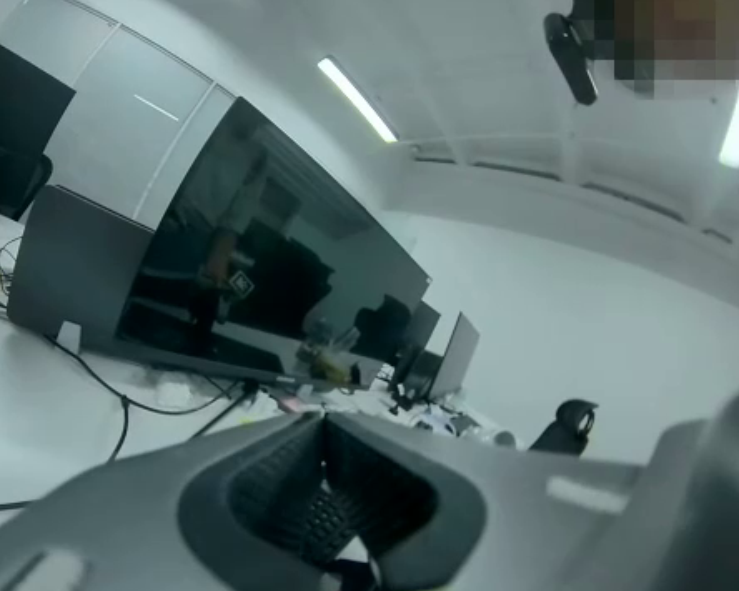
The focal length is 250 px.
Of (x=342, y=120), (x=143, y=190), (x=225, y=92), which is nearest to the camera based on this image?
(x=143, y=190)

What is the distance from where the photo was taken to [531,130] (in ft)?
7.745

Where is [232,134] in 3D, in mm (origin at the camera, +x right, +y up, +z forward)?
(-160, 200, 241)

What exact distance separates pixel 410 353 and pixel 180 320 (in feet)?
3.209

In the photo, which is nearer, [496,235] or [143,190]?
[143,190]

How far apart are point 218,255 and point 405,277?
43.5cm

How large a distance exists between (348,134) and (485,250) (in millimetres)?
2418

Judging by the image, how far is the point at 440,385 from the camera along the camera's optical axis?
108.5cm

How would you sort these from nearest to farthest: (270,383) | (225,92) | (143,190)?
(270,383) < (143,190) < (225,92)

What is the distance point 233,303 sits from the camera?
327mm

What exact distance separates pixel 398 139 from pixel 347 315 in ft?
9.576

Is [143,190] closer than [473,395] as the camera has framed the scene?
Yes

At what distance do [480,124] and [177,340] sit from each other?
140.36 inches

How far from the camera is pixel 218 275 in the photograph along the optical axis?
29.6 centimetres

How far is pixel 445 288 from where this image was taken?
3049 mm

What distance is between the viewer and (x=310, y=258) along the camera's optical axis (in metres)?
0.396

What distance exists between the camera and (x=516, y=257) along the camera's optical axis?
2766 mm

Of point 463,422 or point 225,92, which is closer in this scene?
point 463,422

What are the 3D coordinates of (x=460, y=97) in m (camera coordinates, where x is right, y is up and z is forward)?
(1.109, 2.188, 2.369)

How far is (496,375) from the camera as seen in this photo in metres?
2.455

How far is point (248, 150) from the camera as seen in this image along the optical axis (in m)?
0.263

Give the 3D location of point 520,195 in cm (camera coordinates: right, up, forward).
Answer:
(197.8, 125.2, 297.4)

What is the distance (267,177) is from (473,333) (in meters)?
1.300
